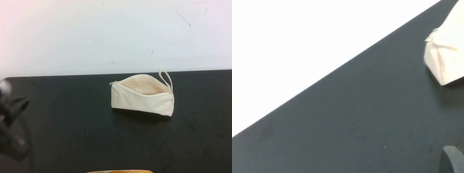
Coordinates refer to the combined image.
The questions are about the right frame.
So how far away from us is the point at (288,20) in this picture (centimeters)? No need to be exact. 55 centimeters
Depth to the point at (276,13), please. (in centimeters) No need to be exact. 54 centimeters
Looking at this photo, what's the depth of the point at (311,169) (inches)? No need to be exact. 19 inches
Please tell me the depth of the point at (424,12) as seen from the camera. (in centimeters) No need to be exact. 63 centimeters
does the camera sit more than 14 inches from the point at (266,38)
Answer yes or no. yes
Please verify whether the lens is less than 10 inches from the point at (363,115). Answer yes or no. no
